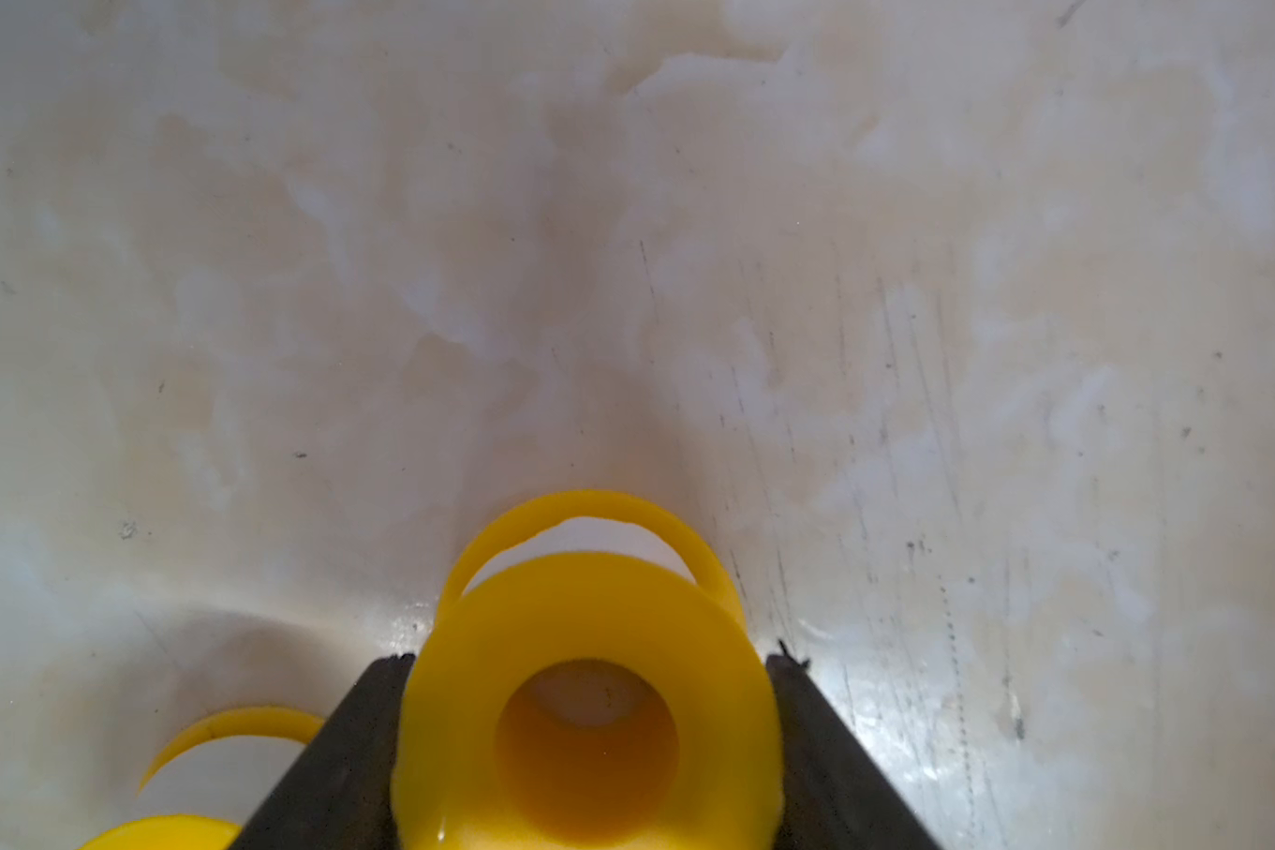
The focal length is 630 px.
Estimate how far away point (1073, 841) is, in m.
0.11
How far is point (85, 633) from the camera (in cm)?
11.6
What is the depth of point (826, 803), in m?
0.07
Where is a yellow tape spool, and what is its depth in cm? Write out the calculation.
Location: (614, 818)
Edge pixels: (403, 708), (775, 708)
Size in pixels = 775 - 403 = 372 px
True size ~ 4.7 cm
Distance from the camera = focal length * true size / size in pixels = 630 * 4.7 / 372 = 8.0 cm
